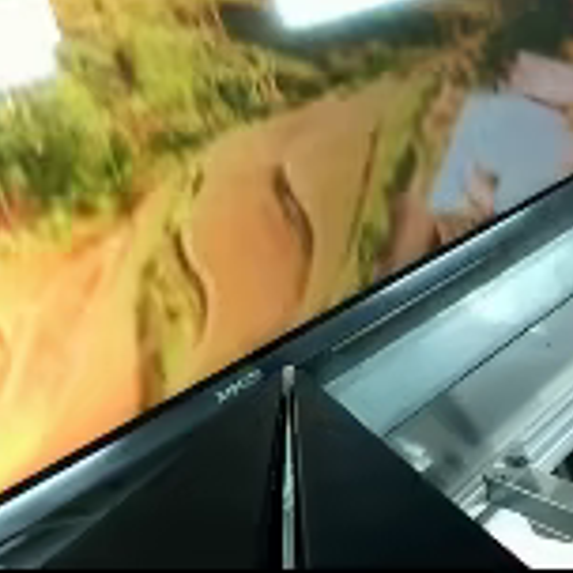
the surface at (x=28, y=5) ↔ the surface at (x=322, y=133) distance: 16.8 centimeters
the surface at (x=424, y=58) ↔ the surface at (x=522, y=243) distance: 13.6 centimeters
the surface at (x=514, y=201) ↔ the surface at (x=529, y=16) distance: 13.1 centimeters
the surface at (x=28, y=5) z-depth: 36.9 centimeters
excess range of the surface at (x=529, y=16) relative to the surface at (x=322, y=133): 13.5 centimeters
